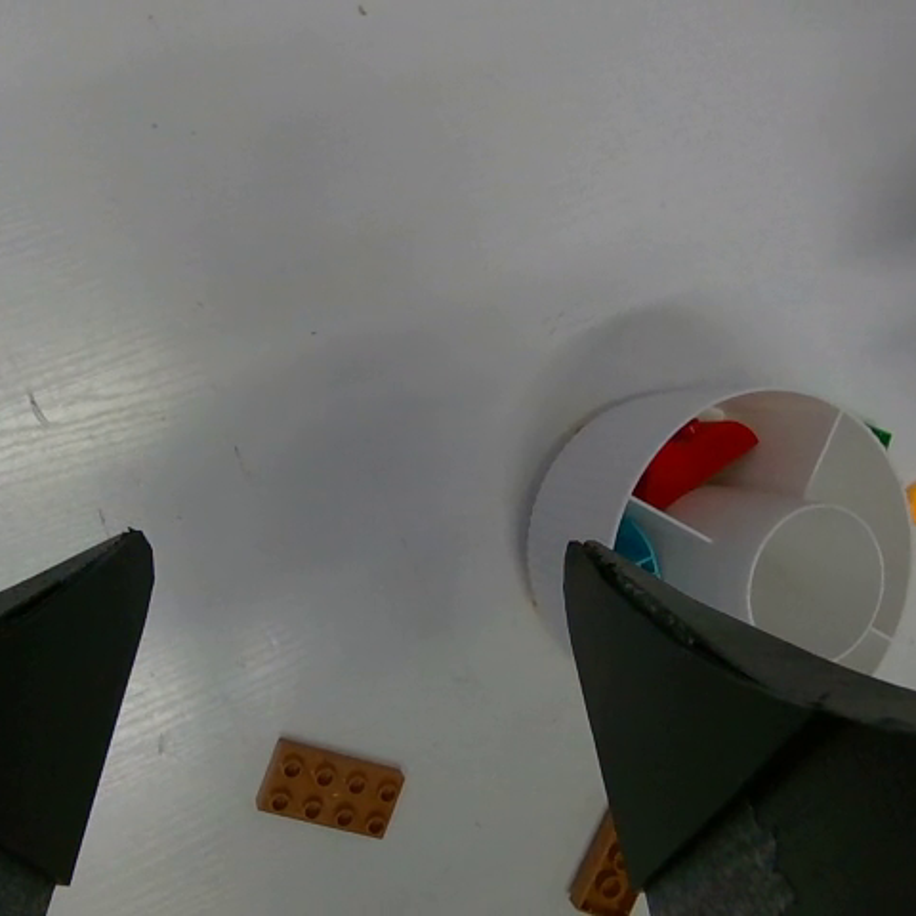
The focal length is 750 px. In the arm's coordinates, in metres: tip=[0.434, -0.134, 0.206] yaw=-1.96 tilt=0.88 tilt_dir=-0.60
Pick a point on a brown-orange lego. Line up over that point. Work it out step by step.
Brown-orange lego: pixel (346, 792)
Spot straight below the gripper: (268, 491)
Gap right in the image ≈ 0.037 m
Gap up in the image ≈ -0.141 m
Image right, in the arm's axes = (cos(yaw), sin(yaw)) = (cos(-1.96), sin(-1.96)) = (-0.379, -0.925)
Image up, in the arm's axes = (-sin(yaw), cos(yaw)) = (0.925, -0.379)
Move = gap right × image right + gap up × image up = 0.037 × (-0.379, -0.925) + (-0.141) × (0.925, -0.379) = (-0.144, 0.019) m
New position = tip + move = (0.434, -0.134) + (-0.144, 0.019) = (0.290, -0.115) m
Distance to move = √((-0.144)² + 0.019²) = 0.145 m
Lined up already (within 0.02 m)? 0.145 ≥ 0.02, so no
